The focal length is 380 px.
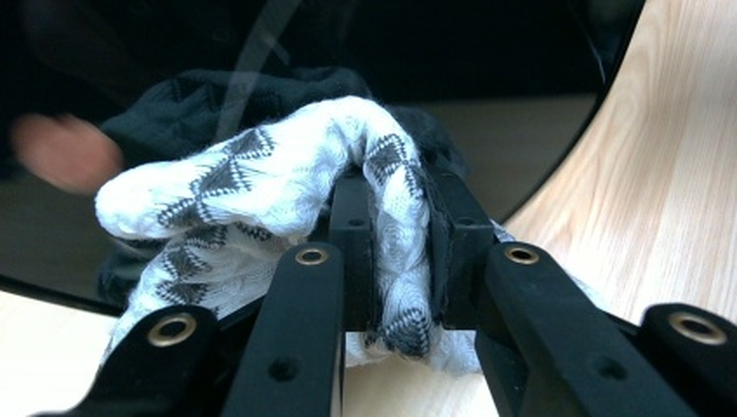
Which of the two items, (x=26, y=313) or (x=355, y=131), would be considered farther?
(x=26, y=313)

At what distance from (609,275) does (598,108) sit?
0.358 ft

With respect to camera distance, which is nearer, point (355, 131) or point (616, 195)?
point (355, 131)

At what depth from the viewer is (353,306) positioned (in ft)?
0.26

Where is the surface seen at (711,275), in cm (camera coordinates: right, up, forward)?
(16.3, -3.2, 17.8)

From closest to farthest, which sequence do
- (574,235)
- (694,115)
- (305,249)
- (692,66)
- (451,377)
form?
(305,249)
(451,377)
(574,235)
(694,115)
(692,66)

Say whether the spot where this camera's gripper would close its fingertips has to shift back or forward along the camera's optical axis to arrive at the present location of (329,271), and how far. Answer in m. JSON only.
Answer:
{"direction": "back", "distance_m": 0.040}

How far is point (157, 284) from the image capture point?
0.09m

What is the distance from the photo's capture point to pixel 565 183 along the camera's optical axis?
204 millimetres

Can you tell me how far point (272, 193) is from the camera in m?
0.08

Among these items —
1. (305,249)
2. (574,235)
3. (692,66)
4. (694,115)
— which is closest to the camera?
(305,249)

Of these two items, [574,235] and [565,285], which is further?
[574,235]

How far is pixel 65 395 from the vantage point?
0.16 m

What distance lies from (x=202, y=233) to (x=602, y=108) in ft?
0.79

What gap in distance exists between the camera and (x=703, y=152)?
213mm

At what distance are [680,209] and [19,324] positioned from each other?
327 mm

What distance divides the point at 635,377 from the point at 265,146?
77 mm

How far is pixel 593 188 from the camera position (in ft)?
0.66

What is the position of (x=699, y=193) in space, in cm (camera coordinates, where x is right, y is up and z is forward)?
(17.7, 0.8, 20.0)

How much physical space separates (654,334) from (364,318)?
0.05 metres

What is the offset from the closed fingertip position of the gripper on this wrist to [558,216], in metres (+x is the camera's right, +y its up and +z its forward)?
(0.093, -0.009, 0.086)

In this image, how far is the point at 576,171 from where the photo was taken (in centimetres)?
20.7

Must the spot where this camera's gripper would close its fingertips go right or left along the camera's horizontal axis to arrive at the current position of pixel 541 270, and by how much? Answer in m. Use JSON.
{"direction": "right", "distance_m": 0.028}

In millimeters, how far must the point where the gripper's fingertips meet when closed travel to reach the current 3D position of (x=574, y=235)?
129

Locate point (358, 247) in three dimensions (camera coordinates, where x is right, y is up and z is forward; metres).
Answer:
(-0.002, -0.008, 0.077)

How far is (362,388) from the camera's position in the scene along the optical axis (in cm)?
15.6

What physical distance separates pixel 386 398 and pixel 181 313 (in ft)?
0.38
